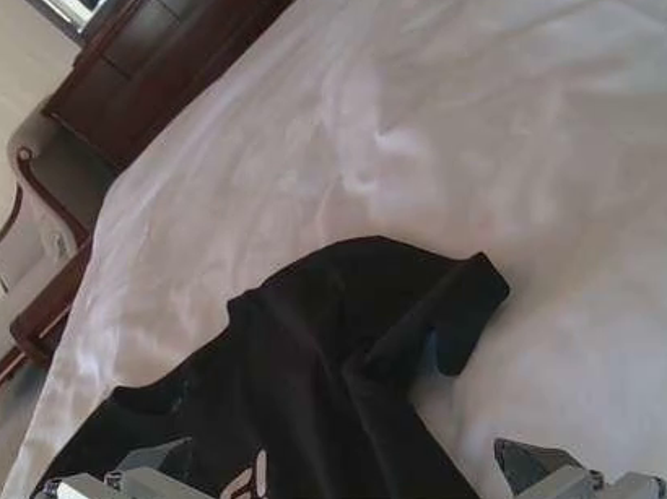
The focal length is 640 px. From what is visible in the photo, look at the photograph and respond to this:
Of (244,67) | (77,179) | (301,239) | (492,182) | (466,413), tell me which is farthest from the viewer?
(77,179)

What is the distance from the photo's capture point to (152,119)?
3013 mm

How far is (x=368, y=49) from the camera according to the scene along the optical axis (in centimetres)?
76.8

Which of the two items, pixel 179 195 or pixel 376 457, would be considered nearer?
pixel 376 457

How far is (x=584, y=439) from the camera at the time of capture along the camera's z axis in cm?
28.1

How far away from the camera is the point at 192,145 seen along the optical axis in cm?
120.2

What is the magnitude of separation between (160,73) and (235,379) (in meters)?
2.646

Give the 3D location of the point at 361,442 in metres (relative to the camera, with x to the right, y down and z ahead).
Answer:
(0.017, 0.117, 0.378)

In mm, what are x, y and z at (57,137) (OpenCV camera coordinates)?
(-1330, -539, 3082)

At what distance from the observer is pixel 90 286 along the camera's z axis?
1.179 metres

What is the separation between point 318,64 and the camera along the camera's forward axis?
939mm

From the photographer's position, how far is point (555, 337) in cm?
32.5

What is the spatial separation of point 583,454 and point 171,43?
9.483 ft

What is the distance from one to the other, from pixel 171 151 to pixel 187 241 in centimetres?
48.3

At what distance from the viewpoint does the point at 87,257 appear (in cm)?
164.6

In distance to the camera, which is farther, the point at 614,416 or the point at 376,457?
the point at 376,457

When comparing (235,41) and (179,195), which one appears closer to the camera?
(179,195)

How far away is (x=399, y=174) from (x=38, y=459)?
0.602 m

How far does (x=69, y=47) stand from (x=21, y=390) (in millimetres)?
1973

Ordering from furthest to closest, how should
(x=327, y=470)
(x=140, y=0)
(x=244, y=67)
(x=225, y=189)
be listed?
(x=140, y=0), (x=244, y=67), (x=225, y=189), (x=327, y=470)

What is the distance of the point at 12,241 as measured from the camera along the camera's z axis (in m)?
3.606

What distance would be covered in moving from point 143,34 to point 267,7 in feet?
1.814

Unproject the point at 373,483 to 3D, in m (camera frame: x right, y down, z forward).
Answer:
(0.022, 0.131, 0.346)
